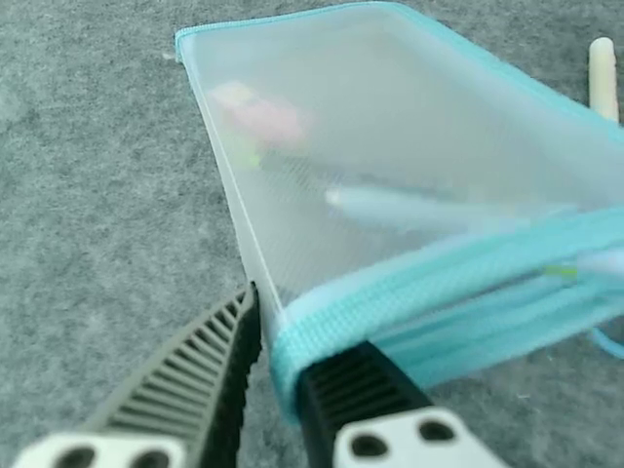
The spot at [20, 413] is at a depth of 166 mm.
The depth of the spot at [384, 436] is 72 mm.
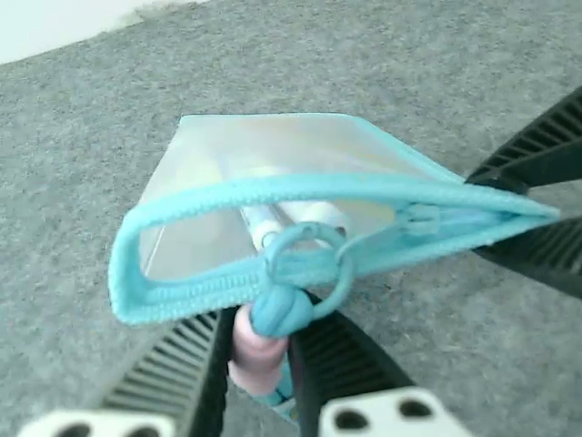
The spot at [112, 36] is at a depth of 330 mm.
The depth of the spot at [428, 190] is 101 mm.
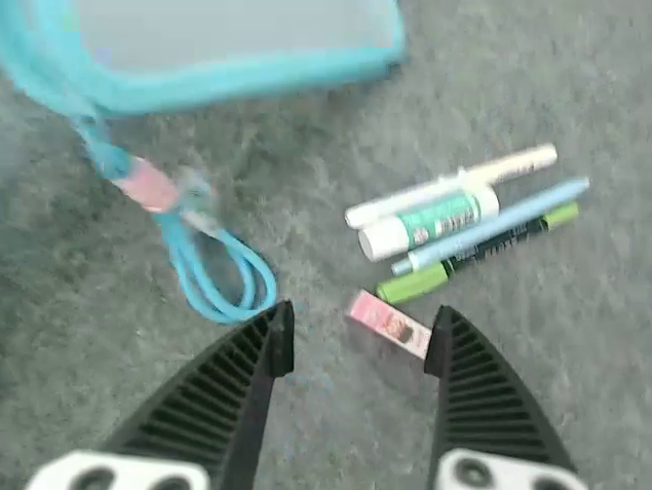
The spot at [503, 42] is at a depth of 305 mm.
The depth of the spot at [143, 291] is 245 mm.
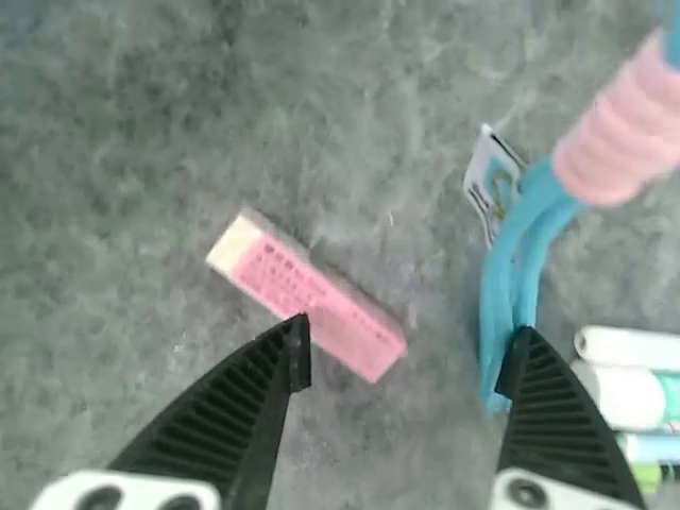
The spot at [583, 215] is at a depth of 148 mm.
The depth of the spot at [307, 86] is 130 mm.
